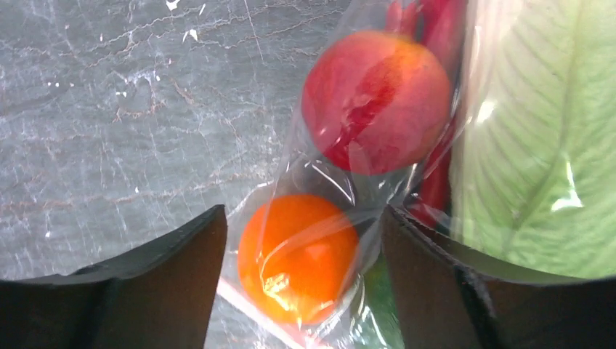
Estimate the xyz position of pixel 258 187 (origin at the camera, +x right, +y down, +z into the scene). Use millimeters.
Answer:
(-35, 9, 231)

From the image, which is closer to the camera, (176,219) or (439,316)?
(439,316)

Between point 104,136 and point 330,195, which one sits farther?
point 104,136

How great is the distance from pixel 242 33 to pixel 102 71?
0.116 m

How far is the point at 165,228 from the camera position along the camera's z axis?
253 mm

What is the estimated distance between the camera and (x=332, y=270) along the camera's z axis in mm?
163

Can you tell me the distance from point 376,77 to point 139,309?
123 millimetres

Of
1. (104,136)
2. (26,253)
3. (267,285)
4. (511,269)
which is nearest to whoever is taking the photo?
(511,269)

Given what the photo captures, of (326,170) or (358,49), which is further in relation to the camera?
(326,170)

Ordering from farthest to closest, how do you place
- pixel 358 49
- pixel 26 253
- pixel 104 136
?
pixel 26 253
pixel 104 136
pixel 358 49

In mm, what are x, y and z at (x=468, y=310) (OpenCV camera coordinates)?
(36, 30, 69)

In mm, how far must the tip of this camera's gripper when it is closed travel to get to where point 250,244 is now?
42

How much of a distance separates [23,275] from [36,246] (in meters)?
0.036

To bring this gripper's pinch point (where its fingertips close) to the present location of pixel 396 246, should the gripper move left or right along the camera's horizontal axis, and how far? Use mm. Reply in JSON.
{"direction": "right", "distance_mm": 37}

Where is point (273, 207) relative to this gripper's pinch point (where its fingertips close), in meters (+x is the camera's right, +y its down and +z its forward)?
(-0.017, 0.001, 0.027)

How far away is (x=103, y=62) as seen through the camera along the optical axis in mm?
236

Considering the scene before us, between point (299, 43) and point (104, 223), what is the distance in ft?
0.710

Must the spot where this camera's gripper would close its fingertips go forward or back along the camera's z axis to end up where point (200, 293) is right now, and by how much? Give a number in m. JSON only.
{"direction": "back", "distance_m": 0.039}

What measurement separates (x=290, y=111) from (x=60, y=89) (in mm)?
188

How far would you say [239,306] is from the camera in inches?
9.99

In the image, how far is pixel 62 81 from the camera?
0.245 meters

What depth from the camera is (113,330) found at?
0.063m

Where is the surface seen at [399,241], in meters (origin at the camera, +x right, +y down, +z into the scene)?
(0.035, 0.025, 0.118)

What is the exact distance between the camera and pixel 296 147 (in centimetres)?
22.1

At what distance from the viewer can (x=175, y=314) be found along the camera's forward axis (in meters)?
0.091

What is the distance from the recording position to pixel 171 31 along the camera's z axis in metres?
0.222

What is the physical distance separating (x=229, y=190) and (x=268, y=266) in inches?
3.47
